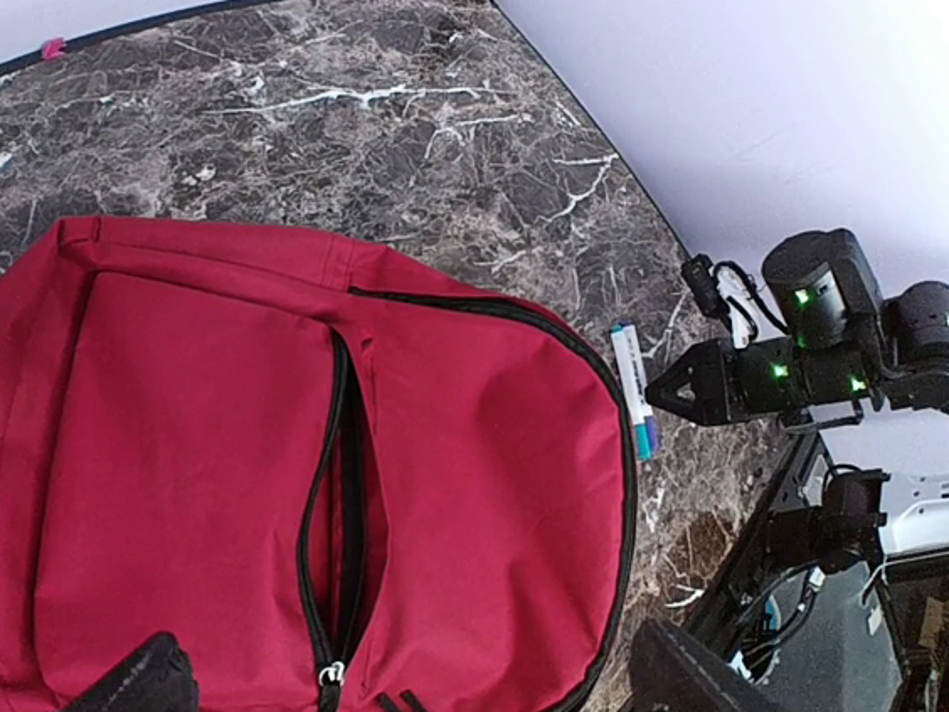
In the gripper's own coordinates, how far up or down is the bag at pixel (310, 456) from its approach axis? down by 78 millimetres
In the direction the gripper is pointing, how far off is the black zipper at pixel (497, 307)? around 297 millimetres
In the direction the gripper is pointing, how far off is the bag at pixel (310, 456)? around 185 millimetres
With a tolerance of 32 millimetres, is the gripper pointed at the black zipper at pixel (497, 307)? no
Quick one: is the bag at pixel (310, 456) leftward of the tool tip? yes
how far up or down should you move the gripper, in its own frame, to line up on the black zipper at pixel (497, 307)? down by 35 millimetres
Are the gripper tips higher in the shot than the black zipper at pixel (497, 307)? no
